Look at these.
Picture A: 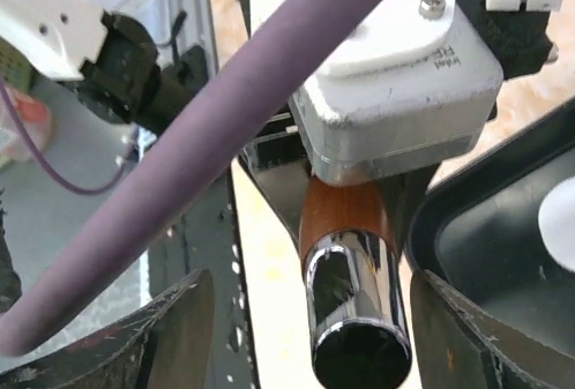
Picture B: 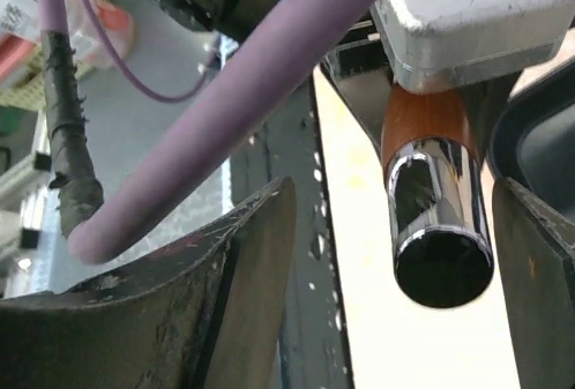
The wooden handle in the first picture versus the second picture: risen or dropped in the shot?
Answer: Dropped.
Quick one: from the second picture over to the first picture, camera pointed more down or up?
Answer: Up.
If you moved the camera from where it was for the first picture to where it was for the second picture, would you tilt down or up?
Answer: Down.
